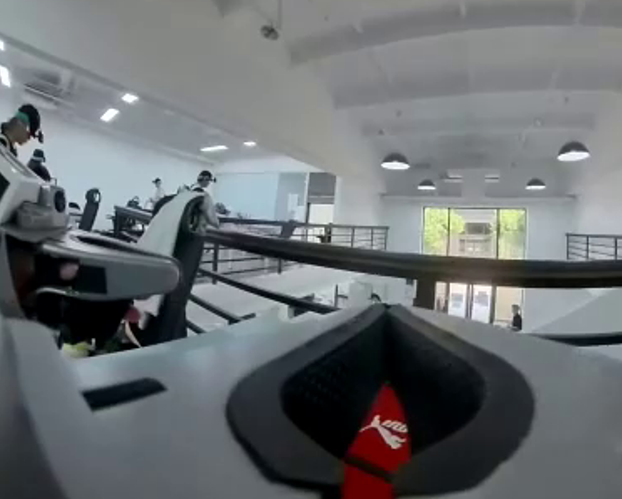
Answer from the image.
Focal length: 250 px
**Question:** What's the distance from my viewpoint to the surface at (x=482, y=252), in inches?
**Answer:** It's 244.1 in away.

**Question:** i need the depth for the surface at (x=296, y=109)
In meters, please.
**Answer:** About 4.160 m from the camera.

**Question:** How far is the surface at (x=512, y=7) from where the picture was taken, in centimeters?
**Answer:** 137.6 cm from the camera.

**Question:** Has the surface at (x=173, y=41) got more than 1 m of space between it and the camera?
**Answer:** yep

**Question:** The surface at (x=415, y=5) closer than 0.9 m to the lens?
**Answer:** nope

